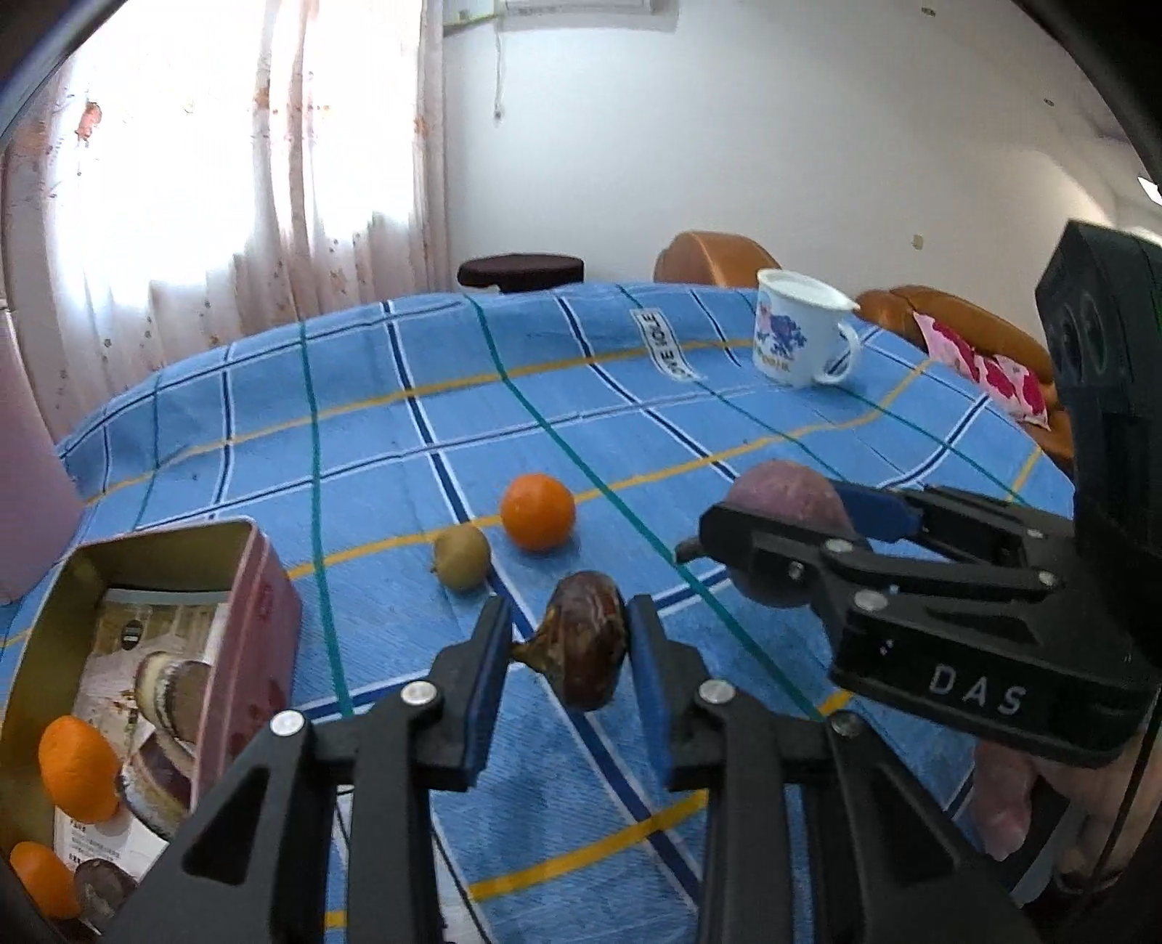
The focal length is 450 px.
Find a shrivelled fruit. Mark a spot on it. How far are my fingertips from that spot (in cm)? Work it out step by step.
Where the fingertips would meet: pixel (567, 612), depth: about 13.1 cm
Shrivelled fruit: pixel (579, 647), depth: about 10.7 cm
Forward = object depth - fingertip depth = 10.7 - 13.1 = -2.4 cm
Right of the fingertips: about 0.3 cm
Down from the fingertips: about 0.3 cm
Total distance = sqrt(forward^2 + right^2 + down^2) = sqrt((-2.4)^2 + 0.3^2 + 0.3^2) = 2.4 cm
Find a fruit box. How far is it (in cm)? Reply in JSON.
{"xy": [232, 558], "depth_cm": 15.8}
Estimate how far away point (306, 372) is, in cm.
30.5
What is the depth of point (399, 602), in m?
0.18
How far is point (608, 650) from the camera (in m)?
0.11
